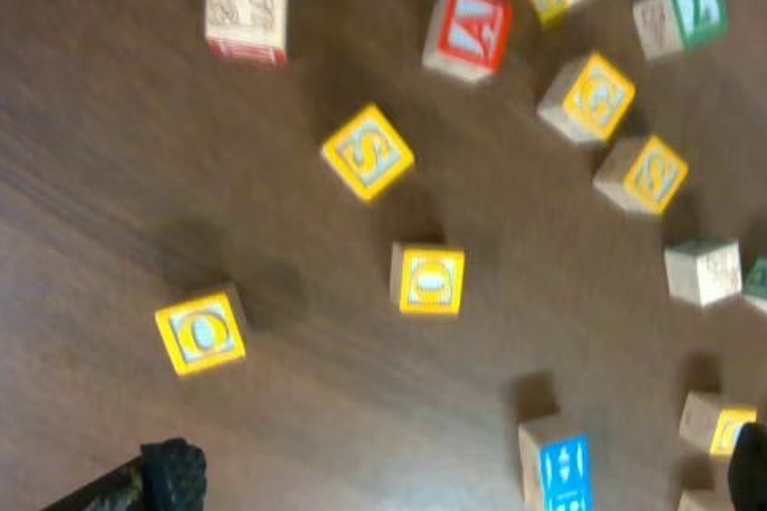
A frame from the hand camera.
<question>Holding the wooden block at pixel (589, 96) still, which way must the gripper be shifted, right or left as the camera sees it, to end up at the wooden block at pixel (589, 96)?</question>
<answer>right</answer>
<question>In a y-up frame laid over the photo, is the y component of the offset vector from the yellow-faced block at pixel (198, 323) toward the wooden block at pixel (589, 96) negative or positive?</question>
<answer>positive</answer>
<question>Suppose the image is cut down the middle and the two halves trade places. Would the wooden block at pixel (589, 96) then sit in the left-hand half?</question>
<answer>yes</answer>
